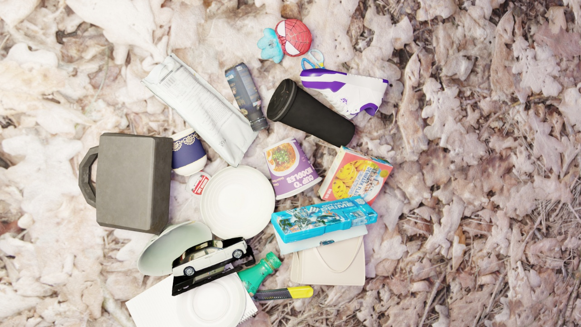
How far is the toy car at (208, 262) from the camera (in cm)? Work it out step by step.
Opposite edges: (172, 283), (253, 252)
Real span parallel to the image plane ≈ 19.1 cm
Span in the image = sqrt((253 - 172)^2 + (283 - 252)^2) = 87 px
Focal length ≈ 420 px
Depth = focal length * real span / span in the image = 420 * 19.1 / 87 = 92.2 cm
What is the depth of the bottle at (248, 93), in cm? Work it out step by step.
Opposite edges: (233, 66), (261, 130)
Real span parallel to the image plane ≈ 16.3 cm
Span in the image = sqrt((261 - 233)^2 + (130 - 66)^2) = 70 px
Depth = focal length * real span / span in the image = 420 * 16.3 / 70 = 97.8 cm
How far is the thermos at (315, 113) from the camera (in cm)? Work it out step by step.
Opposite edges: (272, 95), (353, 135)
Real span parallel to the image plane ≈ 22.1 cm
Span in the image = sqrt((353 - 272)^2 + (135 - 95)^2) = 90 px
Depth = focal length * real span / span in the image = 420 * 22.1 / 90 = 103.1 cm
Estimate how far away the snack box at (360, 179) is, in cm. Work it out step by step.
Opposite edges: (351, 149), (326, 200)
Real span parallel to the image plane ≈ 14.8 cm
Span in the image = sqrt((351 - 326)^2 + (200 - 149)^2) = 57 px
Depth = focal length * real span / span in the image = 420 * 14.8 / 57 = 109.1 cm
